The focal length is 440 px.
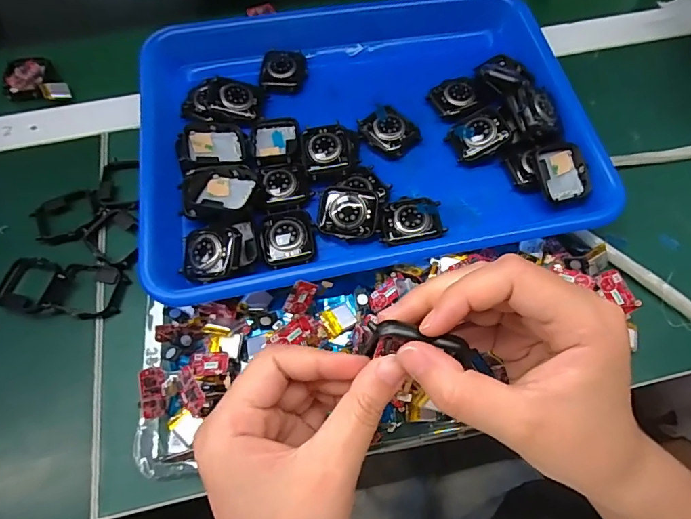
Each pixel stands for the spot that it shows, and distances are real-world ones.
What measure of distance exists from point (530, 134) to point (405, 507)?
13.08 inches

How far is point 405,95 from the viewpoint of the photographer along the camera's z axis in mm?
373

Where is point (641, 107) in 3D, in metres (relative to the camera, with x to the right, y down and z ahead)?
(0.256, -0.132, 0.371)

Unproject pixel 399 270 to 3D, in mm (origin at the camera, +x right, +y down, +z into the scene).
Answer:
(36, 7, 291)

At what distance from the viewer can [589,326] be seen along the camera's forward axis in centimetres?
15.9

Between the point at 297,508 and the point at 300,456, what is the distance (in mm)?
18

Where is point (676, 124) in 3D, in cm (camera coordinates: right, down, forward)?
(27.9, -11.4, 35.8)

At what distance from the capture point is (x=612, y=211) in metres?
0.291

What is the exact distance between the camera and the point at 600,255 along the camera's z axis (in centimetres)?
30.7

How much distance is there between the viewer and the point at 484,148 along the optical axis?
330 millimetres

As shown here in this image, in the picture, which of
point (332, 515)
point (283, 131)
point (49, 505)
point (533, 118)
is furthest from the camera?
point (283, 131)

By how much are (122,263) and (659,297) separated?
0.383 m

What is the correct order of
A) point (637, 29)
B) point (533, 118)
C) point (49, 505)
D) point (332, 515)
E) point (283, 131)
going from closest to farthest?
point (332, 515)
point (49, 505)
point (533, 118)
point (283, 131)
point (637, 29)

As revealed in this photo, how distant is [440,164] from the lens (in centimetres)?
33.9

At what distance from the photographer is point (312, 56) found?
0.395 m

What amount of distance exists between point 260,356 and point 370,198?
0.157m

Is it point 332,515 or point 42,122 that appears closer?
point 332,515

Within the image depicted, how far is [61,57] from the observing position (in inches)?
56.14

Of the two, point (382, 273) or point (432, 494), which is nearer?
point (382, 273)

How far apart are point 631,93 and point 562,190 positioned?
0.144 metres

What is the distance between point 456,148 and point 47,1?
59.90 inches

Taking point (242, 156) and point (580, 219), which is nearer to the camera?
point (580, 219)

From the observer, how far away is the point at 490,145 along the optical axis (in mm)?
329
